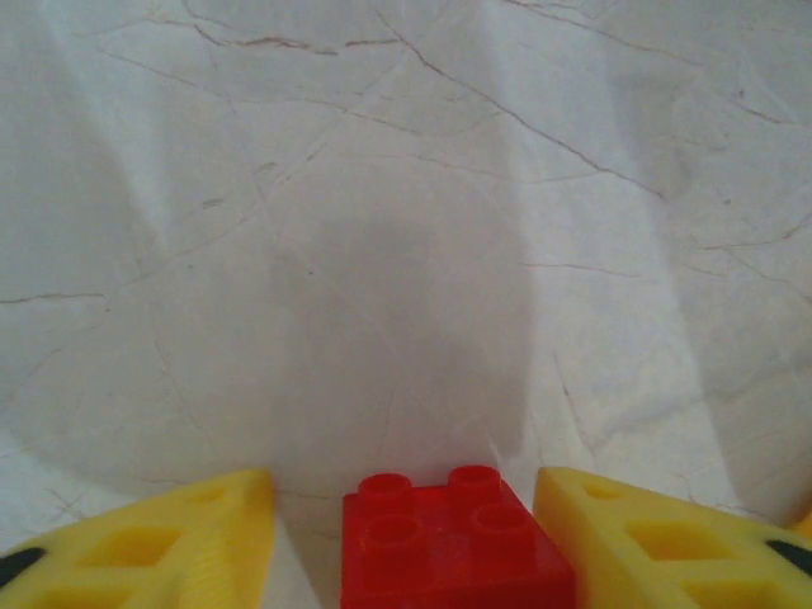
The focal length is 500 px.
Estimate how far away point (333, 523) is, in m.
0.09
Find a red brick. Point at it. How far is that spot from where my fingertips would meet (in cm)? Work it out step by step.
Where the fingertips would meet: at (402, 494), depth ≈ 9.3 cm
Red brick: at (454, 543), depth ≈ 7.4 cm
Forward = object depth − fingertip depth = 7.4 − 9.3 = -1.9 cm
Right of the fingertips ≈ 0.8 cm
Down from the fingertips ≈ 0.0 cm
Straight-line distance = √(forward² + right² + down²) = √((-1.9)² + 0.8² + 0.0²) = 2.1 cm
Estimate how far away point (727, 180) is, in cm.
9.9
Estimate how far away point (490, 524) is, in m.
0.07
